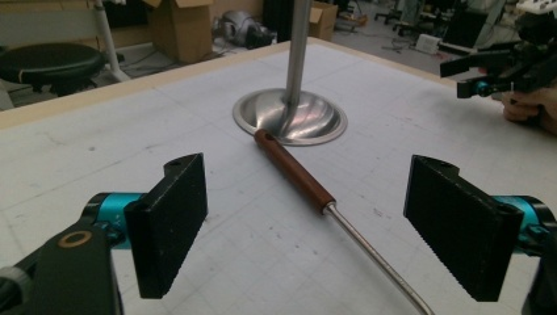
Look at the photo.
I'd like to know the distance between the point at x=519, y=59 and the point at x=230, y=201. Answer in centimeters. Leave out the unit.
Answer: 40.4
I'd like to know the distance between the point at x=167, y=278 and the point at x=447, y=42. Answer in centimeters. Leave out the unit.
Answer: 377.8
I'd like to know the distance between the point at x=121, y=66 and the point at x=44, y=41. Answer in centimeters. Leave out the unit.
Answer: 53.6
